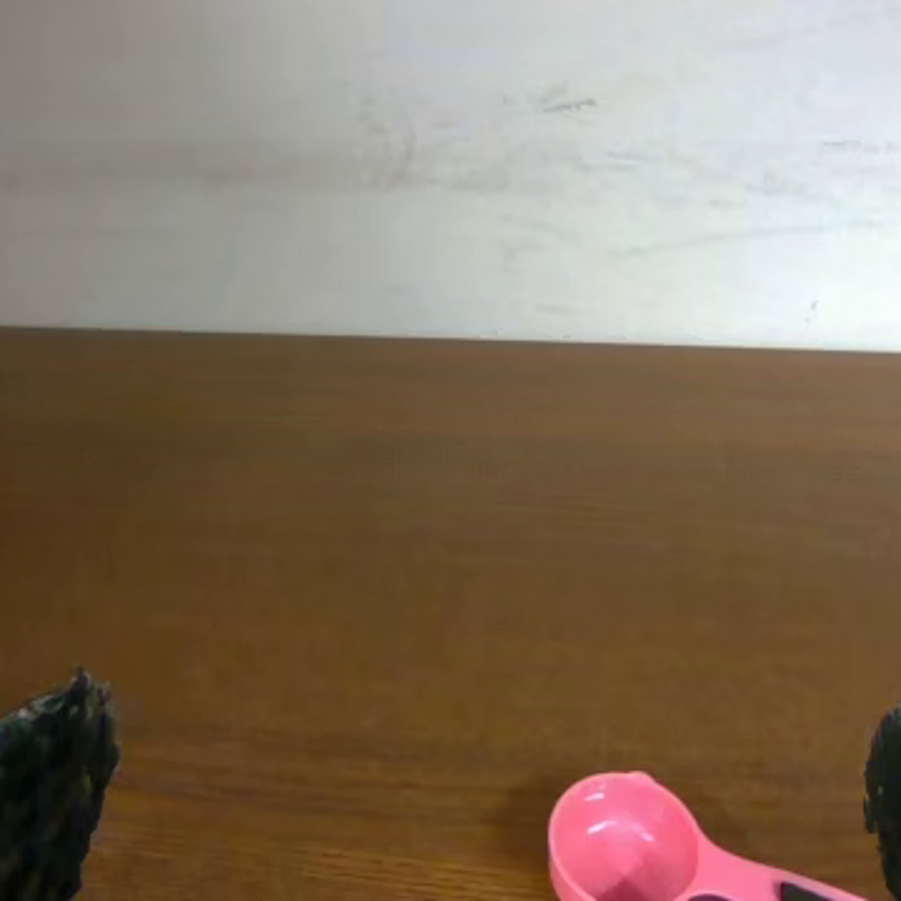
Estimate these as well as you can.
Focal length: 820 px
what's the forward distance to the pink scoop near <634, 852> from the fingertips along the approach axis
About 102mm along the axis.

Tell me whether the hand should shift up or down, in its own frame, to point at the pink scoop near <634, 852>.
The gripper should go down.

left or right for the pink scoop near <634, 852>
Right, that's it.

